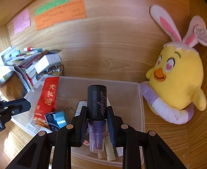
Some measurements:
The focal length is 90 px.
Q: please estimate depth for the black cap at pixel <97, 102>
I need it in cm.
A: approx. 10.9 centimetres
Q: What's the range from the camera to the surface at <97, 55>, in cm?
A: approx. 28.1 centimetres
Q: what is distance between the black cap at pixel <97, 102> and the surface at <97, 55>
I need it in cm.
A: approx. 20.6 centimetres
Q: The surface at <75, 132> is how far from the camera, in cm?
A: approx. 7.1 centimetres
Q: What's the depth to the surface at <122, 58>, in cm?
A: approx. 27.1 centimetres
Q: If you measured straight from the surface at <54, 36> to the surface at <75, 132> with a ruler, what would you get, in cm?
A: approx. 31.4 centimetres
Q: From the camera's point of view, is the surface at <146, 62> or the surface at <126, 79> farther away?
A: the surface at <126, 79>
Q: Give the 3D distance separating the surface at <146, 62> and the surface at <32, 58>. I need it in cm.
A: approx. 38.7 centimetres
